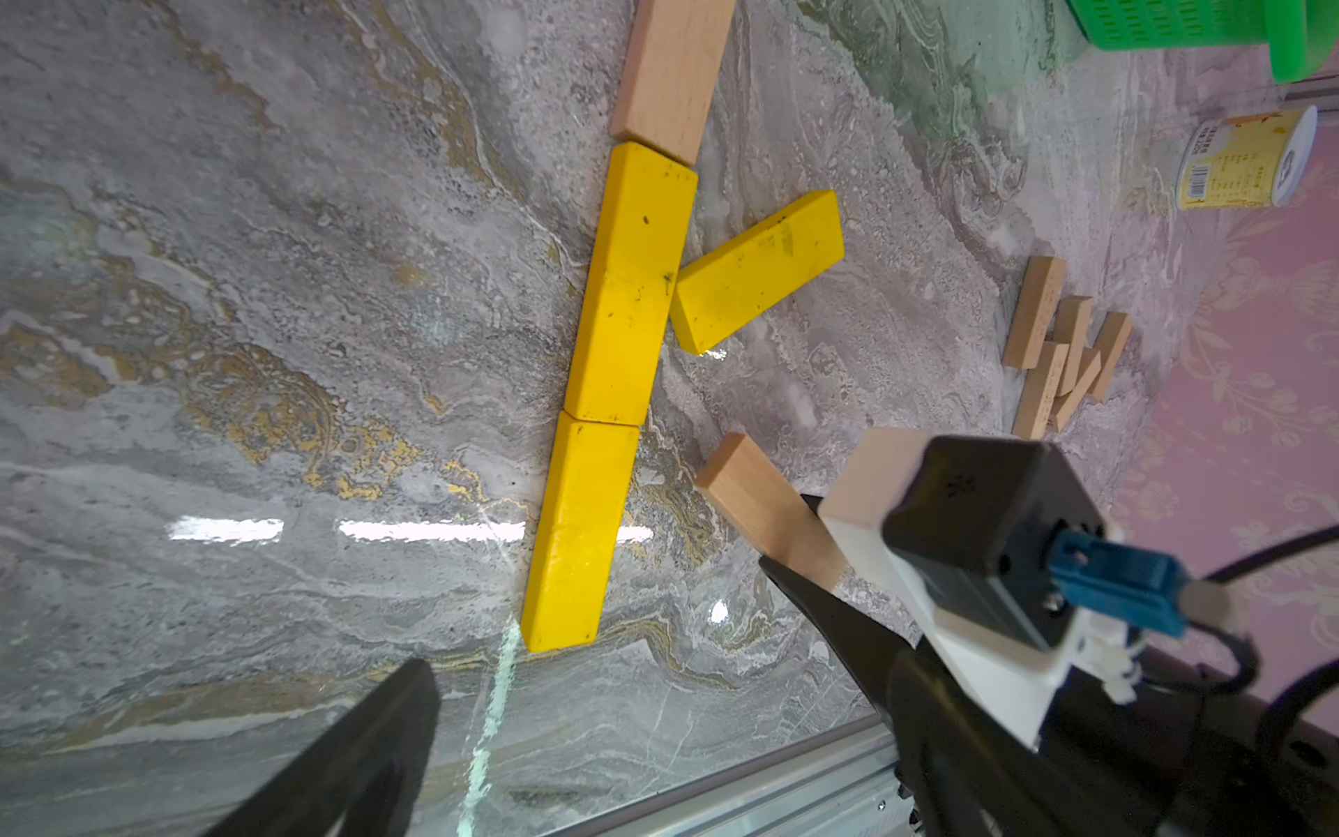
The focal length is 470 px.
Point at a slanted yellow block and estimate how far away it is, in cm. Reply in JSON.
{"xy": [761, 267], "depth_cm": 19.8}
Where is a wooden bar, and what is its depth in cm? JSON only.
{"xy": [674, 72], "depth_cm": 15.6}
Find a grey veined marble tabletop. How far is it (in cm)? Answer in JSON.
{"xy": [217, 377], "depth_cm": 12.8}
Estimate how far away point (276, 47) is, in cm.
11.8
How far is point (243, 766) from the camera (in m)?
0.157
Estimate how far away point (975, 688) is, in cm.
11.9
